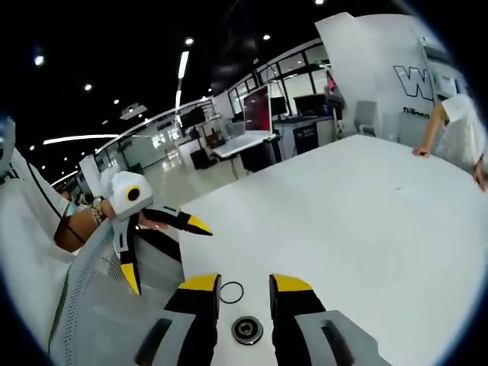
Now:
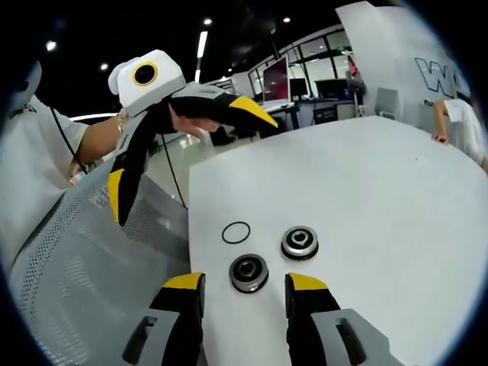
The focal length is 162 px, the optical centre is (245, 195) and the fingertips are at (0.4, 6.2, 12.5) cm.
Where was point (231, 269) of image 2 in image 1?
[233, 328]
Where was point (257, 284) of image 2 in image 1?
[255, 339]
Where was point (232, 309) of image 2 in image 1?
[237, 357]
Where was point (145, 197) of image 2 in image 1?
[142, 260]
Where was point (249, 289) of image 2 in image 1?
[249, 342]
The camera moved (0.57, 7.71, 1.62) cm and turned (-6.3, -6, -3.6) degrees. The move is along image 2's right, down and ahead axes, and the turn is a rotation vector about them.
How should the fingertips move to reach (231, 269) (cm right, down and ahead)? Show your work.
Same point in image 1: (233, 328)
Lens distortion: too large to triangulate
Depth ≈ 16.2 cm
Right of the camera ≈ -1.5 cm
Down from the camera ≈ 8.0 cm
Offset = (right, down, depth) - fingertips = (-1.5, 8.0, 16.2) - (0.4, 6.2, 12.5) = (-1.9, 1.8, 3.7) cm
Would closing now pinch that exact spot? no
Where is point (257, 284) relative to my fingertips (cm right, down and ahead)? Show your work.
Same point in image 1: (255, 339)
Lens distortion: too large to triangulate
Depth ≈ 14.2 cm
Right of the camera ≈ 1.2 cm
Down from the camera ≈ 8.8 cm
Offset = (right, down, depth) - fingertips = (1.2, 8.8, 14.2) - (0.4, 6.2, 12.5) = (0.8, 2.6, 1.7) cm
Would closing now pinch that exact spot? no
